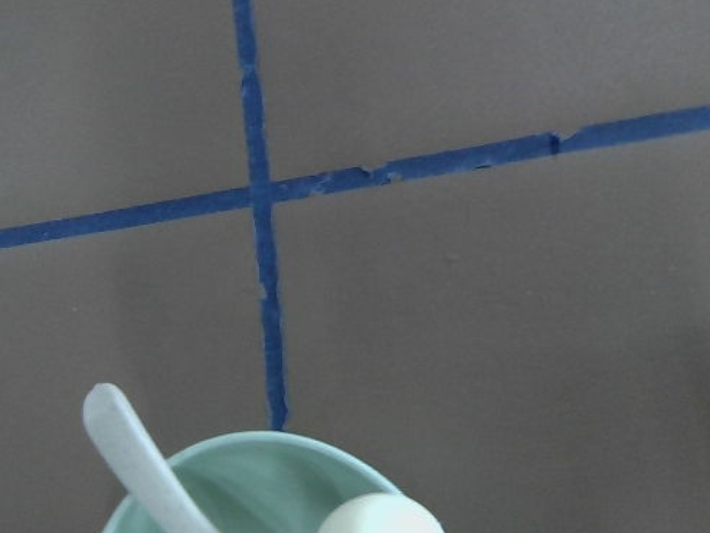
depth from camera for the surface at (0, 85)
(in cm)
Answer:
Approximately 34.6 cm.
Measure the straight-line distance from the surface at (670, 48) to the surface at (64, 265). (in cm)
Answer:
Straight line: 28.7 cm.
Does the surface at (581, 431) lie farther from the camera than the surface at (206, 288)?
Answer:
No
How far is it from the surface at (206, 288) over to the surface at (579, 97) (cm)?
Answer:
Around 18.0 cm, point to point.
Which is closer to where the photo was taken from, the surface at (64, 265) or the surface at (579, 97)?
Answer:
The surface at (579, 97), by the look of it.
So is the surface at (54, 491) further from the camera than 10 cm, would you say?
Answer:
Yes
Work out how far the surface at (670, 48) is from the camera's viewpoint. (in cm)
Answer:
27.2 cm.
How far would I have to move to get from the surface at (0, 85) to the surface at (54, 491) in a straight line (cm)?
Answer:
Straight line: 21.1 cm.
